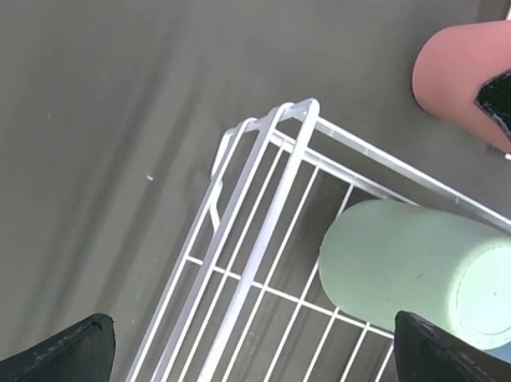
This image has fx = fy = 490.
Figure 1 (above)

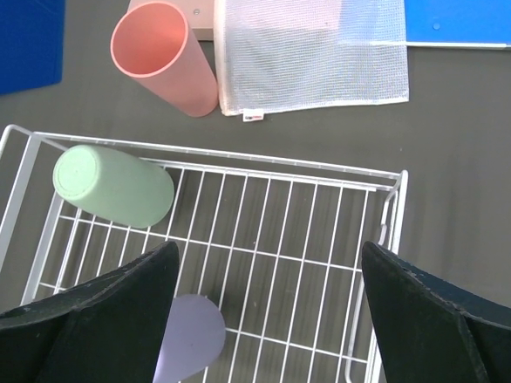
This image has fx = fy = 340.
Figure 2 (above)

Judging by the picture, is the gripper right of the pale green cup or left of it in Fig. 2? right
